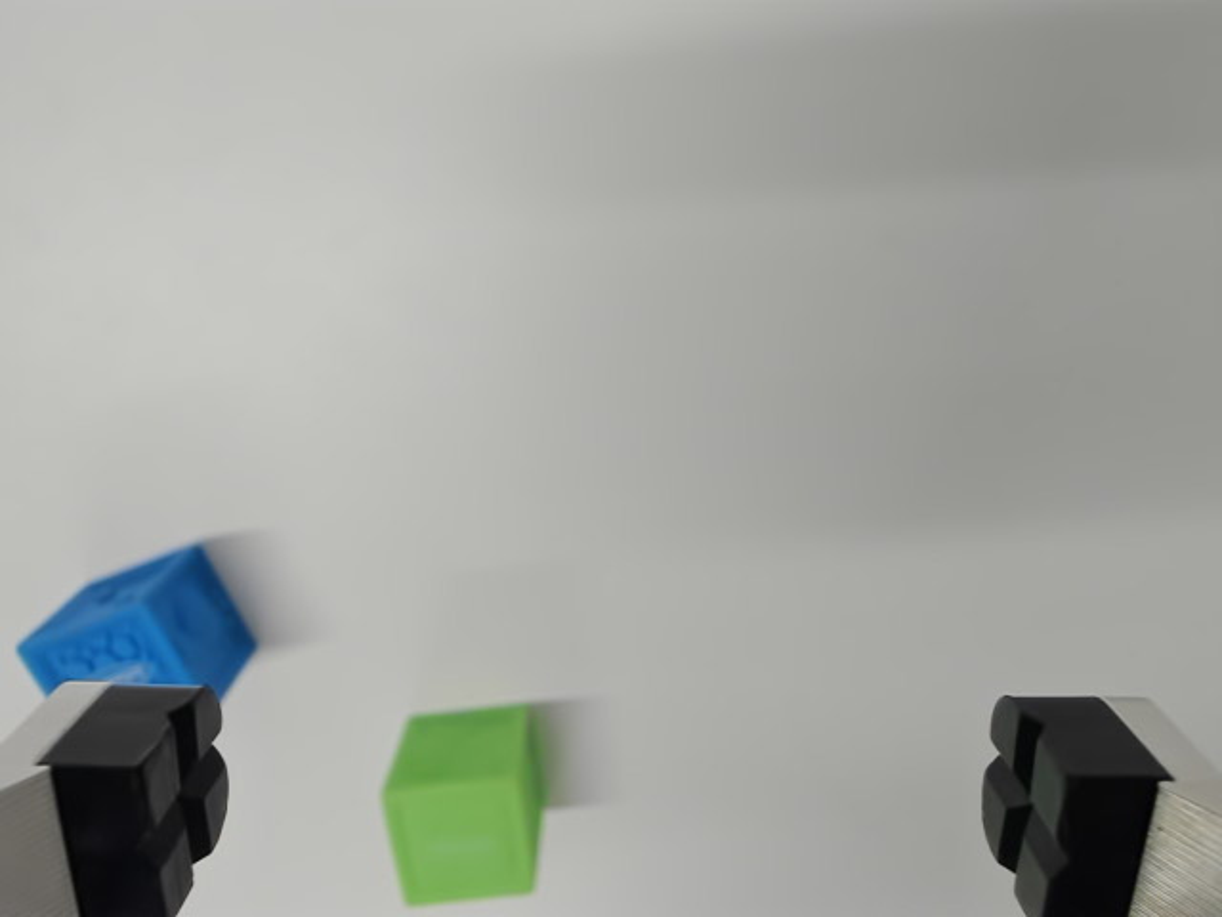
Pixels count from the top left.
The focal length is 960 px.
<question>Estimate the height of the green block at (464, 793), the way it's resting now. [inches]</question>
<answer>Roughly 1.9 inches.</answer>
